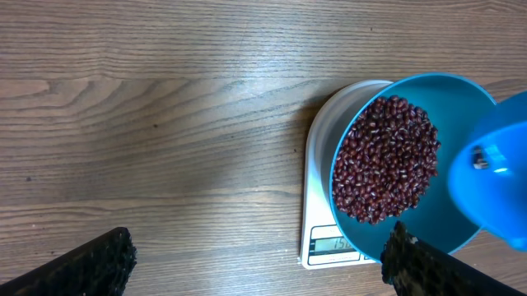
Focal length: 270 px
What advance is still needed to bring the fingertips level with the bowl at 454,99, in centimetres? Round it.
about 16 centimetres
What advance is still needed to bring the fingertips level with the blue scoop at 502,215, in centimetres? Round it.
about 5 centimetres
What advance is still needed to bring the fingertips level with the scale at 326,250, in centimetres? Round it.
about 16 centimetres
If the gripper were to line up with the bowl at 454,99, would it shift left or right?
right
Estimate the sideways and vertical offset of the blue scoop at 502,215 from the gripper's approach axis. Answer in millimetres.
136 millimetres to the right / 28 millimetres down
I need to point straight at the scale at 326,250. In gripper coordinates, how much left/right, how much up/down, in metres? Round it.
0.07 metres to the right / 0.18 metres down
